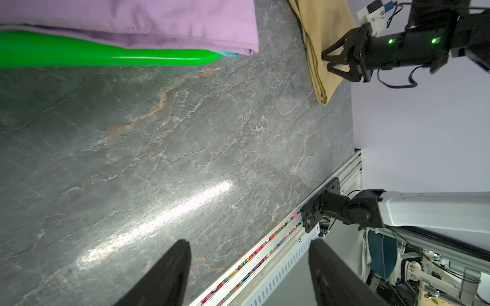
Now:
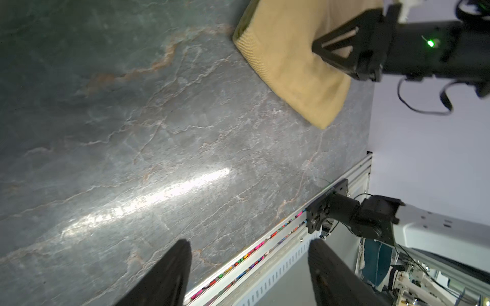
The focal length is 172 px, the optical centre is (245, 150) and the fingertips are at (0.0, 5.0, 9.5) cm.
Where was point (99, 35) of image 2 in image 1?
[111, 97]
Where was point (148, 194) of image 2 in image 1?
[157, 213]
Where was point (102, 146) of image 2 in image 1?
[119, 179]
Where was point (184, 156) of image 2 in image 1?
[183, 178]
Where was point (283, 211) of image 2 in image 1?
[278, 214]
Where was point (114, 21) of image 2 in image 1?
[121, 85]
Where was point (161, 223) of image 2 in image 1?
[169, 236]
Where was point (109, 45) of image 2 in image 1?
[119, 103]
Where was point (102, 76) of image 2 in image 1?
[115, 126]
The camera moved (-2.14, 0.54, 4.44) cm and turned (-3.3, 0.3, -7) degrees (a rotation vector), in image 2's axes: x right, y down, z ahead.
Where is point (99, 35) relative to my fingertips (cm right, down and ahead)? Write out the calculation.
In image 1: (111, 97)
Lens distortion: small
With the camera's turn undone = (111, 97) rotated by (3.3, -0.3, 7) degrees = (115, 69)
Disparity in y = 69 − 35 = 34 px
Pixels from centre = 69 − 150 = -81 px
Depth = (focal length × move down − pixels from centre × move ahead) ÷ disparity = (172 × 0.54 − (-81) × 4.44) ÷ 34 = (92.88 − (-359.64)) ÷ 34 = 452.52 ÷ 34 = 13.3 cm
Right of the camera ≈ -11.4 cm
Down from the camera ≈ -8.4 cm
From the fingertips = (right, down, depth) − fingertips = (-11.4, -8.4, 13.3) − (0.0, 5.0, 9.5) = (-11.4, -13.4, 3.8) cm
Would the fingertips close on that exact spot? no
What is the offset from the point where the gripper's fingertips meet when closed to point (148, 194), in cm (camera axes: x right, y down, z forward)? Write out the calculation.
In image 1: (157, 213)
Lens distortion: small
With the camera's turn undone = (157, 213) rotated by (3.3, -0.3, 7) degrees = (151, 191)
Disparity in x = 151 − 148 = 3 px, too small to triangulate
Depth ≈ 18.1 cm
Right of the camera ≈ -10.3 cm
Down from the camera ≈ 4.4 cm
From the fingertips = (right, down, depth) − fingertips = (-10.3, 4.4, 18.1) − (0.0, 5.0, 9.5) = (-10.3, -0.6, 8.6) cm
Would the fingertips close on that exact spot? no
